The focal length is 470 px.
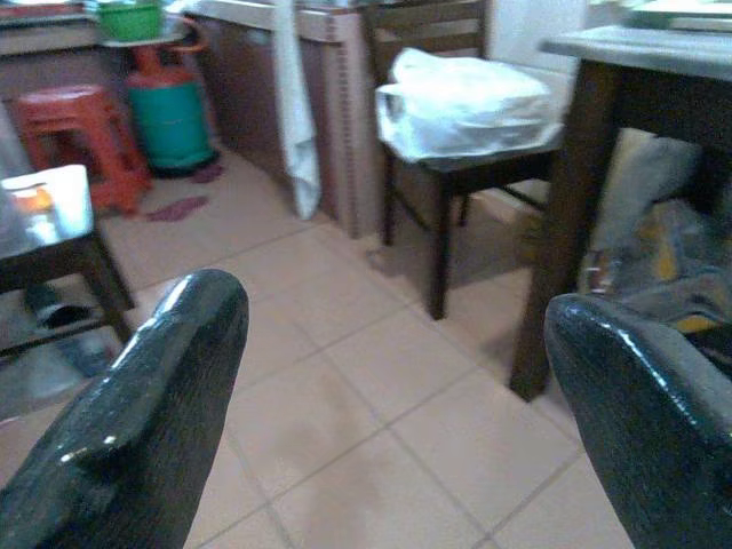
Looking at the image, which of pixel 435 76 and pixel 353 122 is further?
pixel 353 122

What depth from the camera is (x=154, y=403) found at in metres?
0.060

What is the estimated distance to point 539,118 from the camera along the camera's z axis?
1009 mm

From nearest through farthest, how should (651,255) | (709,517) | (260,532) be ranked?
(709,517), (260,532), (651,255)

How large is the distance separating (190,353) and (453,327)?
3.708 feet

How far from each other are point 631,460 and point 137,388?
0.074m

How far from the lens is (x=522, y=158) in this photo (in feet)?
3.333

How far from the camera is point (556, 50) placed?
24.74 inches

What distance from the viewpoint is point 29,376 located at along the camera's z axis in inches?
38.25

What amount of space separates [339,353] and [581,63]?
0.764 meters

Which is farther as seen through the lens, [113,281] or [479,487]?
[113,281]

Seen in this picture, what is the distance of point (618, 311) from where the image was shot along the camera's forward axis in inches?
3.24

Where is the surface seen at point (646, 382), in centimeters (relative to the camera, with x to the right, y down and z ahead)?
(4.2, 1.6, 6.9)

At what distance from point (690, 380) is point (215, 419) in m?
0.075

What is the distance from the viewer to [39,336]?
2.896 feet

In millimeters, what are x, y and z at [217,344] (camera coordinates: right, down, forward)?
(-26, 13, 81)

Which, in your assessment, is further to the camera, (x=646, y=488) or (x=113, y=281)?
(x=113, y=281)

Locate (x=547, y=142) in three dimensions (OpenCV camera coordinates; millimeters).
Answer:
(403, -294, 1046)

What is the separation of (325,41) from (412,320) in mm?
754

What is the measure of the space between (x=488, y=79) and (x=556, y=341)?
3.463 feet

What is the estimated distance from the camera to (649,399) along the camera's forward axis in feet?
0.223

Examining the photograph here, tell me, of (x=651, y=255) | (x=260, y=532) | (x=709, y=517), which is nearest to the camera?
(x=709, y=517)

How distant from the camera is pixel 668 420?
0.064 m
